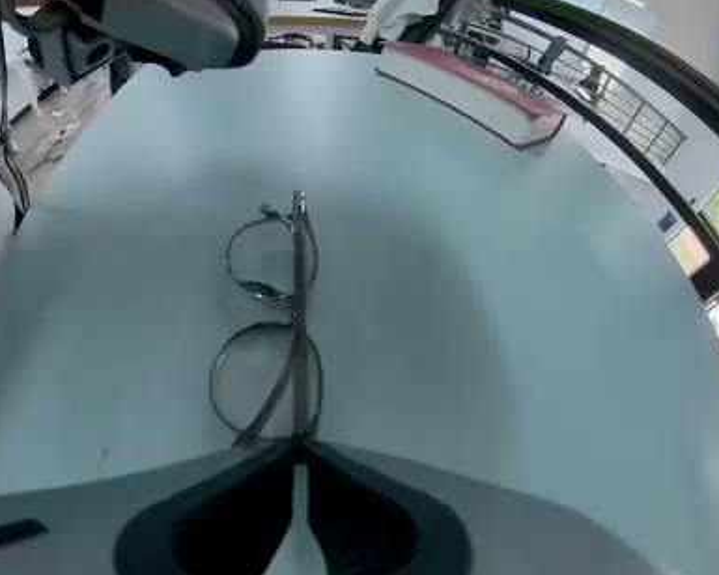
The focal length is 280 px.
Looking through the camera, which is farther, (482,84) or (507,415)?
(482,84)

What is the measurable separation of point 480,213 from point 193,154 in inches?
10.17

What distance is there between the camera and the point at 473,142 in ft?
1.048

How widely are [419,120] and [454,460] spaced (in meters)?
0.355

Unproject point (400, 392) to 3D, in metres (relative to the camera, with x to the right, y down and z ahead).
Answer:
(0.021, 0.052, 0.136)

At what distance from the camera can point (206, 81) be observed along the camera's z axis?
0.332m

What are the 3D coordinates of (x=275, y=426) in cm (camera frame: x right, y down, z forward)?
(-3.8, 6.5, 11.8)

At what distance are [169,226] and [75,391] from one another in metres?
0.120

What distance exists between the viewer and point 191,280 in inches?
5.71

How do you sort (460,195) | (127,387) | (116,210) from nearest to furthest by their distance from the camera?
(127,387) → (116,210) → (460,195)

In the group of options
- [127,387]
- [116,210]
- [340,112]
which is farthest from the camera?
[340,112]

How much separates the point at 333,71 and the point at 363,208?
354mm

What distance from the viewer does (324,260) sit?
17.3cm

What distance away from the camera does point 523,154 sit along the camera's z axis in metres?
0.336

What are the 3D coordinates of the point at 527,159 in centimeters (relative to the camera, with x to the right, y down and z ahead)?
(21.6, -16.2, 32.9)

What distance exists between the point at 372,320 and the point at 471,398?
0.068 m

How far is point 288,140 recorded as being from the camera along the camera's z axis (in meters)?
0.249

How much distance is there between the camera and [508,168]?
0.299 m

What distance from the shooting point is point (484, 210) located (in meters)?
0.240

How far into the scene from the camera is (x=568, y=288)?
8.18 inches

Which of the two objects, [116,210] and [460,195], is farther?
[460,195]

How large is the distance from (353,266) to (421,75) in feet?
1.263

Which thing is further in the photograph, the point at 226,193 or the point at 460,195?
the point at 460,195
